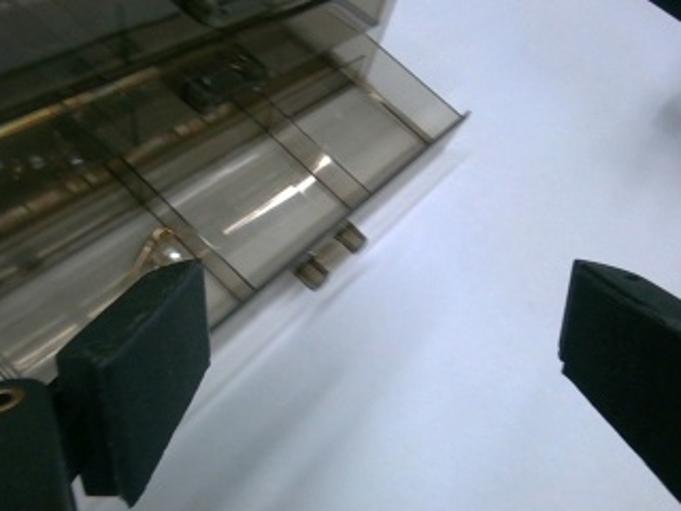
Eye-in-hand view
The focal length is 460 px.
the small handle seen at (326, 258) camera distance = 185mm
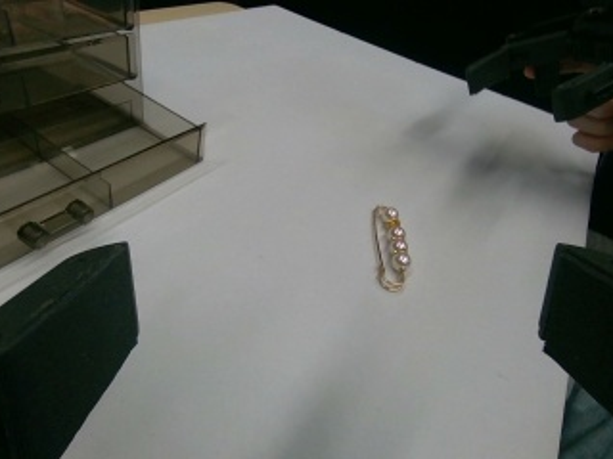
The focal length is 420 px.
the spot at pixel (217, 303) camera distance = 206mm
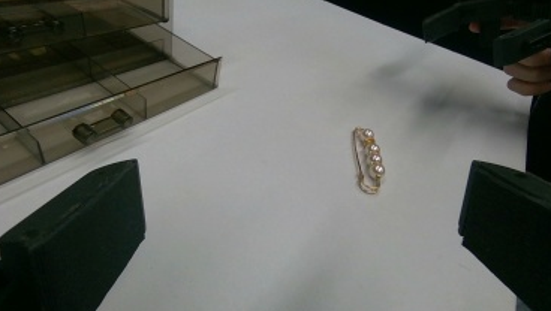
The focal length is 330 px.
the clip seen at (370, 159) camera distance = 249mm
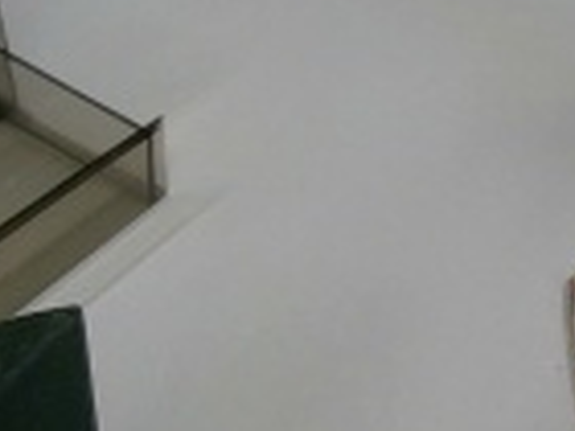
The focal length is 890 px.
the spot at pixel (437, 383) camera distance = 234mm
